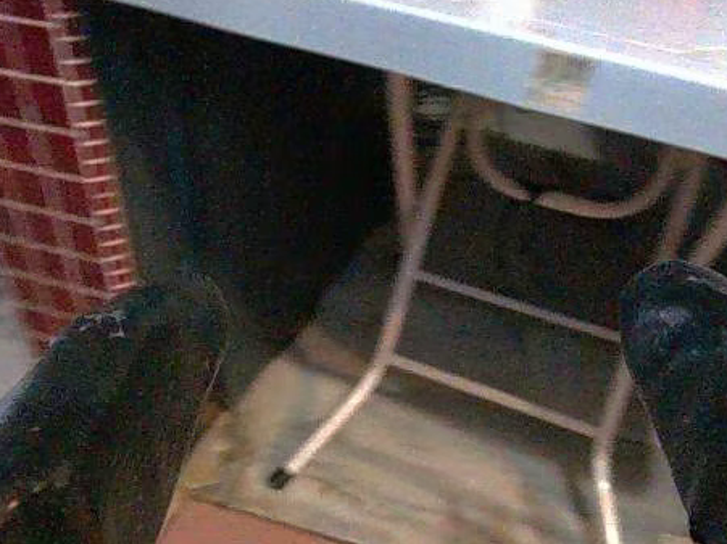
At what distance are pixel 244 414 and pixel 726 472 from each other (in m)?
1.05

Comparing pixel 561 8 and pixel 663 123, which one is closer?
pixel 663 123

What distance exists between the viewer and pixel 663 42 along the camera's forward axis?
39.5cm

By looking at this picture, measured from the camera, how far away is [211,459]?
1009 mm

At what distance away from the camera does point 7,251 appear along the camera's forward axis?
74.2 cm

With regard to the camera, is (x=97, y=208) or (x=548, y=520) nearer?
(x=97, y=208)

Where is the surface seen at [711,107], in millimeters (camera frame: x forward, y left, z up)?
(360, -193, 91)

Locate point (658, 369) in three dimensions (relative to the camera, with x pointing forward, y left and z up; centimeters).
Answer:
(9.0, -4.0, -1.3)

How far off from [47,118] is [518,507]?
31.22 inches

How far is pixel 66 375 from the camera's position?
0.07m

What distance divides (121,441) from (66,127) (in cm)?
61.0

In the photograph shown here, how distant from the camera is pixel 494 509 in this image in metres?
0.96

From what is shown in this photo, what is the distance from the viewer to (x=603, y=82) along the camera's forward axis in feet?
1.23

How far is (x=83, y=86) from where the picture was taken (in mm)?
581

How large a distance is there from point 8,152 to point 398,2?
438 mm

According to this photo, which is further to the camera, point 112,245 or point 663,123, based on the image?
point 112,245

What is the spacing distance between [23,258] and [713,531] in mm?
785

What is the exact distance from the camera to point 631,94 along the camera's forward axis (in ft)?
1.22

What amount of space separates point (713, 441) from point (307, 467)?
3.206 ft

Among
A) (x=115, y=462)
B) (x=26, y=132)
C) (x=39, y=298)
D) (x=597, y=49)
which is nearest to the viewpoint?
(x=115, y=462)

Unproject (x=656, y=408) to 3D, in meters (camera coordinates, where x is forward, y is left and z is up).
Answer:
(0.089, -0.040, -0.019)

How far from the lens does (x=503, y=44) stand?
0.39 m

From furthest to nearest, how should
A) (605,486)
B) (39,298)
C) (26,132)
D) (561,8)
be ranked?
(605,486)
(39,298)
(26,132)
(561,8)
